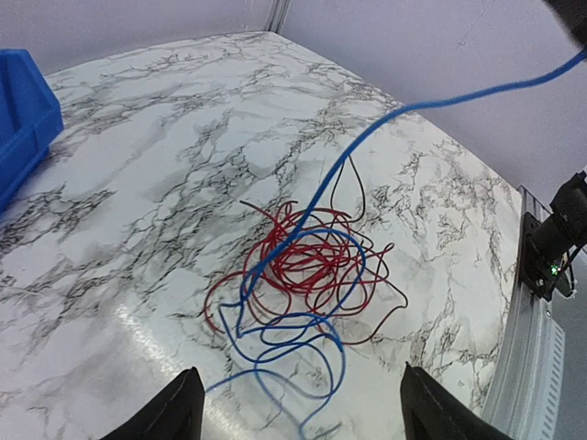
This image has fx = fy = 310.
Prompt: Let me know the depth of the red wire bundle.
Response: 26.0cm

